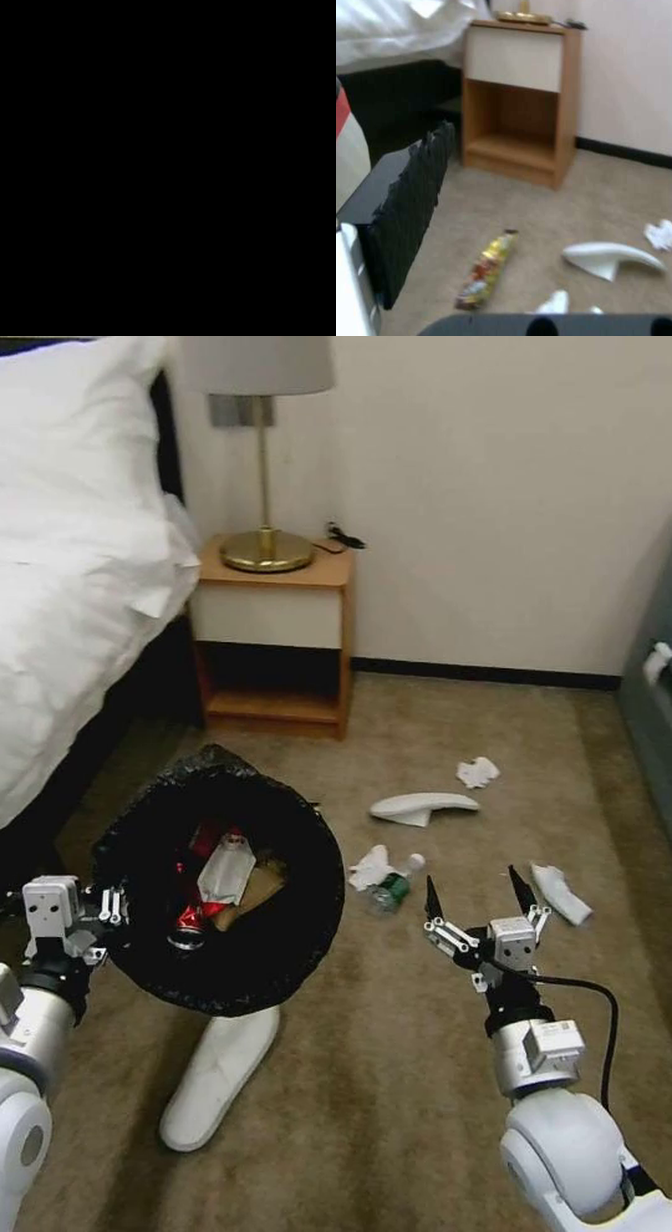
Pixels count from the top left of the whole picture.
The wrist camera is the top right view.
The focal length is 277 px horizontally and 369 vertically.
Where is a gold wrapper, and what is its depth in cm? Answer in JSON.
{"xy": [485, 272], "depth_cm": 64.3}
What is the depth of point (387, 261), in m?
0.074
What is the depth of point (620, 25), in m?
1.203
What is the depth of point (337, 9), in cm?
60.1
